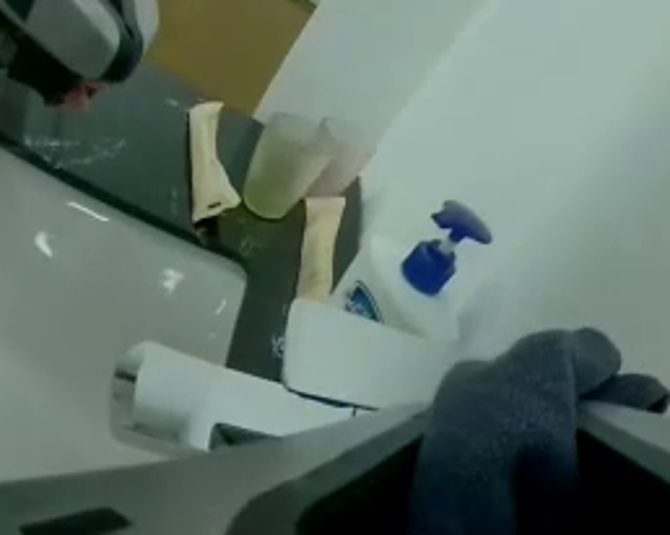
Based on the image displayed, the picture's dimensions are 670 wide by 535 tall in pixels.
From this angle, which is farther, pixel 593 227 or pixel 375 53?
pixel 375 53

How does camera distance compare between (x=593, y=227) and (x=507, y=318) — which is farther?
(x=507, y=318)

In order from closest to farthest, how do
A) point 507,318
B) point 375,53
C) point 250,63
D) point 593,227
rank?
point 593,227, point 507,318, point 375,53, point 250,63

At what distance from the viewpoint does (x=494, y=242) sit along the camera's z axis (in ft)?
0.92

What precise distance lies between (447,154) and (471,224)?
0.726 feet

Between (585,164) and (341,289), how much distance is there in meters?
0.19

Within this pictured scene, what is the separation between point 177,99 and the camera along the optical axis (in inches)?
21.31

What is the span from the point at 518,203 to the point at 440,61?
1.320 feet

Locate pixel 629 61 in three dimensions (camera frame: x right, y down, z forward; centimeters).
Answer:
(19.7, -14.8, 19.6)

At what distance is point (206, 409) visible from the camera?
17.7 centimetres

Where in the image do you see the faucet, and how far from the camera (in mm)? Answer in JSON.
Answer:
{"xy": [250, 396], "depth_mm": 191}

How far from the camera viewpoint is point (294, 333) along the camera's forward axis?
0.468ft

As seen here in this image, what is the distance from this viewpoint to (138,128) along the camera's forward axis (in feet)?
1.51

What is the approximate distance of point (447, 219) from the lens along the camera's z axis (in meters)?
0.22

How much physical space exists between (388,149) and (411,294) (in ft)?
1.38

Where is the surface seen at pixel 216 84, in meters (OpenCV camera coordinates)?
(-0.315, -0.435, 0.962)

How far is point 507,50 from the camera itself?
1.212 ft

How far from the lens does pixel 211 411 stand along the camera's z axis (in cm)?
17.7
